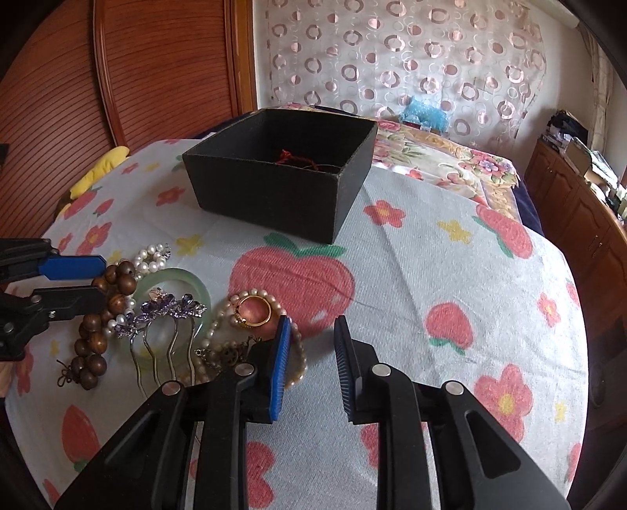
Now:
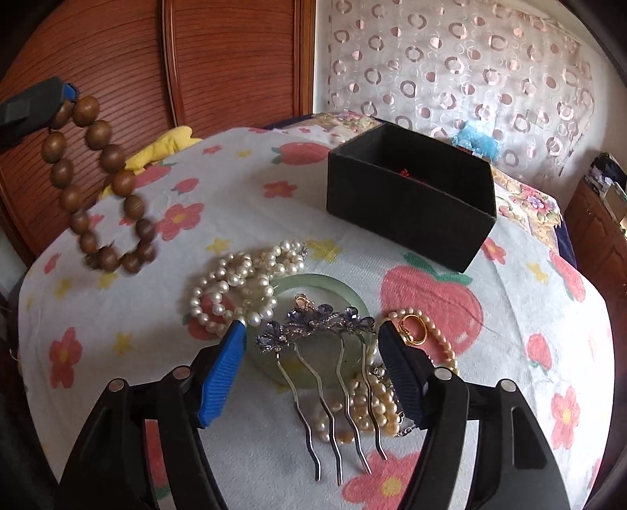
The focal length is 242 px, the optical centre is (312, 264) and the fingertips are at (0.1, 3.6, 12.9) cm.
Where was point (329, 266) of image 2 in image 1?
[189, 260]
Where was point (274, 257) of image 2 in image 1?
[141, 261]
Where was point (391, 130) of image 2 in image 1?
[275, 114]
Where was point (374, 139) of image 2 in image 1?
[252, 127]
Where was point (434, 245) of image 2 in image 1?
[294, 221]
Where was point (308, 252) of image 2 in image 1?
[172, 250]
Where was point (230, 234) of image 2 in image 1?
[124, 245]
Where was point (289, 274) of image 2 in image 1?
[150, 272]
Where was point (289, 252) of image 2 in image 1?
[154, 254]
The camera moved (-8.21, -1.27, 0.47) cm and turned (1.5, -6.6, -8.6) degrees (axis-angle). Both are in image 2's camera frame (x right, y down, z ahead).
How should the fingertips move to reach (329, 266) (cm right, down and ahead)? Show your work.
In image 1: (189, 260)
Lens distortion: too large to triangulate
Depth by eye ≈ 16.8 cm
Right of the camera = (x − centre x) × depth / focal length = (329 − 312) × 16.8 / 242 = 1.2 cm
Down from the camera = (y − centre y) × depth / focal length = (266 − 264) × 16.8 / 242 = 0.1 cm
Offset = (right, down, depth) − fingertips = (1.2, 0.1, 16.8) − (0.1, 3.6, 12.9) = (1.1, -3.5, 3.9) cm
Between the fingers? no
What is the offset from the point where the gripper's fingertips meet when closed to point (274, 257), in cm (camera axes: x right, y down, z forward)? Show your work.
In image 1: (141, 261)
Lens distortion: too large to triangulate
Depth by eye ≈ 15.6 cm
Right of the camera = (x − centre x) × depth / focal length = (274 − 312) × 15.6 / 242 = -2.4 cm
Down from the camera = (y − centre y) × depth / focal length = (257 − 264) × 15.6 / 242 = -0.5 cm
Offset = (right, down, depth) − fingertips = (-2.4, -0.5, 15.6) − (0.1, 3.6, 12.9) = (-2.5, -4.1, 2.7) cm
Between the fingers? no
